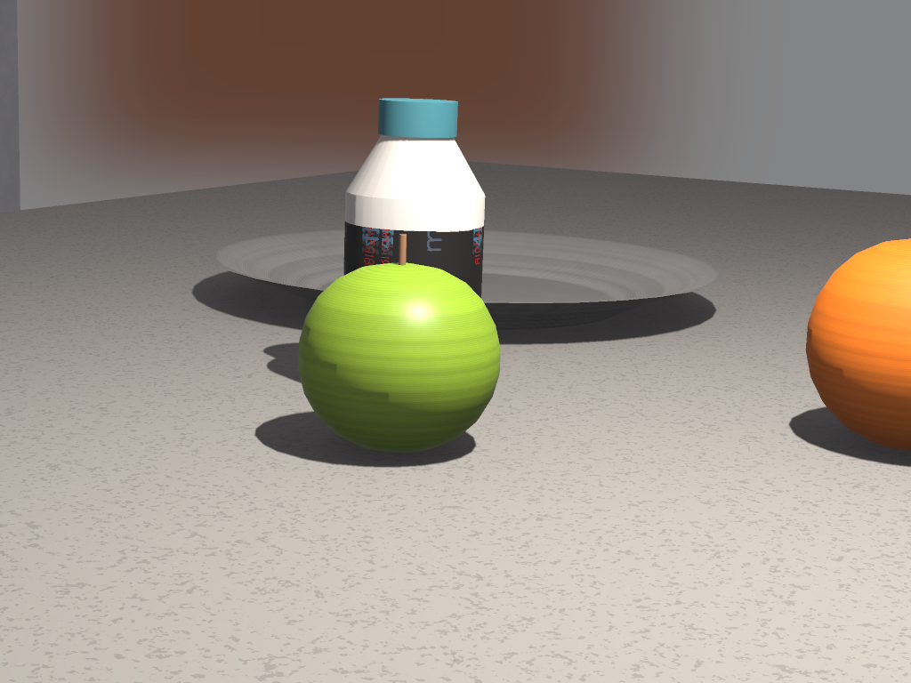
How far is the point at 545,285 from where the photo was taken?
2.913 ft

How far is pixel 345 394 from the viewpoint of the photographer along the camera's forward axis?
0.51 meters

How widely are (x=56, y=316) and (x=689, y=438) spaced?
33.8 cm

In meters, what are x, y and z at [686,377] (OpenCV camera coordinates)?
(0.098, 0.015, 0.677)

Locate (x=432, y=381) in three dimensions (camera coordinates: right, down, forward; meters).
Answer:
(-0.007, 0.013, 0.509)

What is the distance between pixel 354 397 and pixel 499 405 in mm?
114

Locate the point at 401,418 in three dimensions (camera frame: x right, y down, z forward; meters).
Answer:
(-0.017, 0.025, 0.513)

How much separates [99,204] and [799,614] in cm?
92.0

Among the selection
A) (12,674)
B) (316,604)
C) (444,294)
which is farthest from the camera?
(444,294)

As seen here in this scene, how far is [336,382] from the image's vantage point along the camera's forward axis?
20.20 inches

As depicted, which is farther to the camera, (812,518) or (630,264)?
(630,264)

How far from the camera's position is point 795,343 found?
2.502ft

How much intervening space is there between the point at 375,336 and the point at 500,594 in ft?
0.41

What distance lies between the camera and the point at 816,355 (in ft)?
1.83

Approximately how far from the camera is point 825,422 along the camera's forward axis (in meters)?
0.60

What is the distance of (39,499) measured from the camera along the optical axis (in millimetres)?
472

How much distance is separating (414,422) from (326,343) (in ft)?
0.12

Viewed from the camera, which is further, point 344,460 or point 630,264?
point 630,264

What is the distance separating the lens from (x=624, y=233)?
1.17m

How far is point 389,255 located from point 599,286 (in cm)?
31.0

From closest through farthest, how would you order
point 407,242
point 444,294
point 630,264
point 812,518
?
point 812,518, point 444,294, point 407,242, point 630,264

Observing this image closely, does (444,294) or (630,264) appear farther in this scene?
(630,264)

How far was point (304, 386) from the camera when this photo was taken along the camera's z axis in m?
0.53
